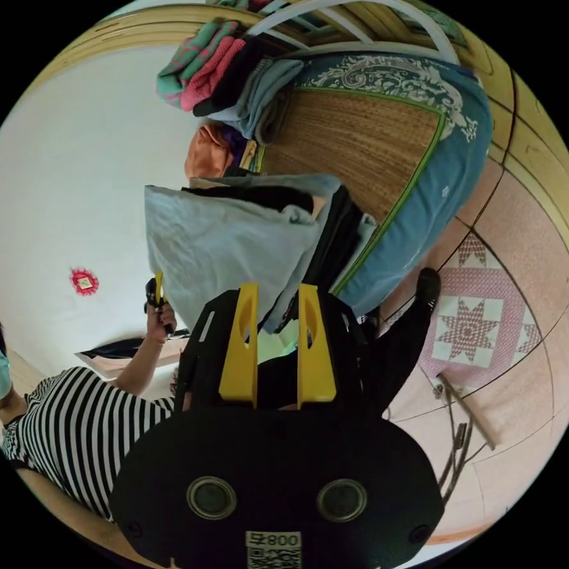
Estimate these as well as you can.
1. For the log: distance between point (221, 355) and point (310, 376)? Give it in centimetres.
3.8 centimetres
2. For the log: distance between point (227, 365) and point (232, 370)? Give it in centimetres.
0.3 centimetres
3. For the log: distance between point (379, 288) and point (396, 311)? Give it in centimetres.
50.1 centimetres
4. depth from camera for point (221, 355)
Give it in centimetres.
7.0 centimetres
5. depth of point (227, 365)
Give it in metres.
0.067 metres
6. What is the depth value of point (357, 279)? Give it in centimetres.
34.7 centimetres
